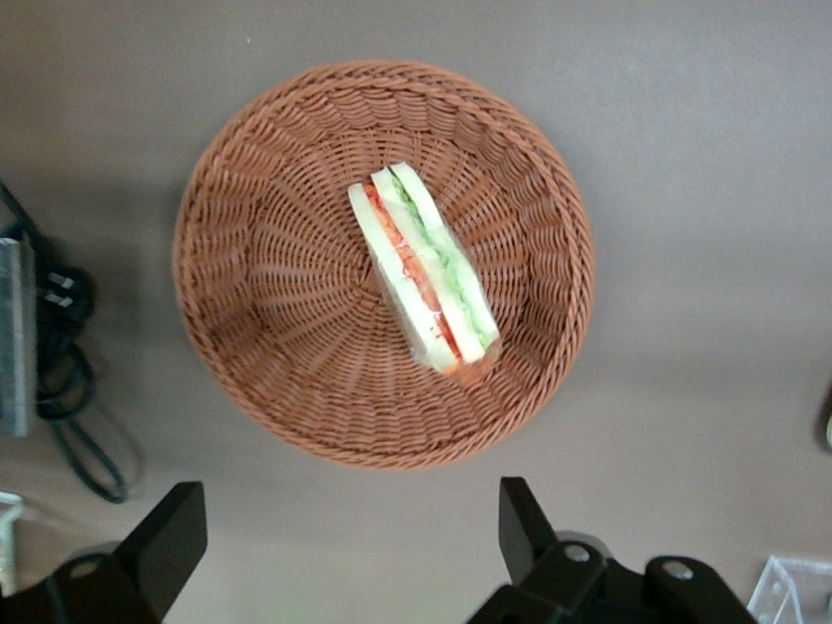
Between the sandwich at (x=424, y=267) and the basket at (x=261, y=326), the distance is 18 centimeters.
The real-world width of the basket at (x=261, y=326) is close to 29 centimeters.
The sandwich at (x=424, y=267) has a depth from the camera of 30 centimeters.
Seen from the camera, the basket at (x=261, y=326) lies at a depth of 41 centimeters.
